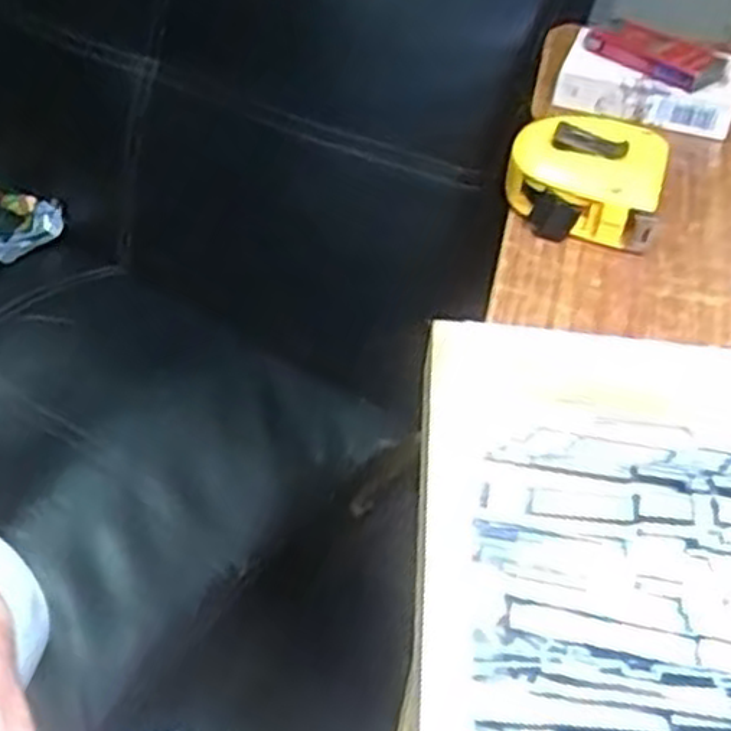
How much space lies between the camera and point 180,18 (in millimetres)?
931

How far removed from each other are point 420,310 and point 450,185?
222 millimetres

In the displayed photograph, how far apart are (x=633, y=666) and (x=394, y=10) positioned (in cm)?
66.4

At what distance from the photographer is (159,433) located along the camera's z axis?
81.2 centimetres

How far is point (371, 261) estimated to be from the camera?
38.30 inches

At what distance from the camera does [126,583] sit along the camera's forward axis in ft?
2.417

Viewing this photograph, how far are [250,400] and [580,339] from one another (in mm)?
516

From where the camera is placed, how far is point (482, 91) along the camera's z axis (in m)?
0.772

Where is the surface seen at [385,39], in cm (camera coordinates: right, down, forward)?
(1.7, -28.4, 82.8)

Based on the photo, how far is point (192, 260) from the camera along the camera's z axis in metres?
1.104

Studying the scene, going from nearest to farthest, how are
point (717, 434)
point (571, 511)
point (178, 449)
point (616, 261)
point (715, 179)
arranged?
point (571, 511)
point (717, 434)
point (616, 261)
point (715, 179)
point (178, 449)

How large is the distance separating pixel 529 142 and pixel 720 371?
0.158 metres

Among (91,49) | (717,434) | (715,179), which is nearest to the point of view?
(717,434)

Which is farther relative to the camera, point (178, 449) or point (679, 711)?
point (178, 449)

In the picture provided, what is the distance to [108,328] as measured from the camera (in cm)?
89.7

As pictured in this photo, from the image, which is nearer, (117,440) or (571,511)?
(571,511)

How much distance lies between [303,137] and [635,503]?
58.0 cm

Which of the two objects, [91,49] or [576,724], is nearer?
[576,724]

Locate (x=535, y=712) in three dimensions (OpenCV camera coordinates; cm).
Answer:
(4.4, 9.1, 26.9)

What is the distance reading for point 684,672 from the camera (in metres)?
0.280

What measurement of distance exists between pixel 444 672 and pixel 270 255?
80.0 centimetres

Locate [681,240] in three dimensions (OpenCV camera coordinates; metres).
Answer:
(0.141, -0.058, 0.458)

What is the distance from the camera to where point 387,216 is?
2.911ft
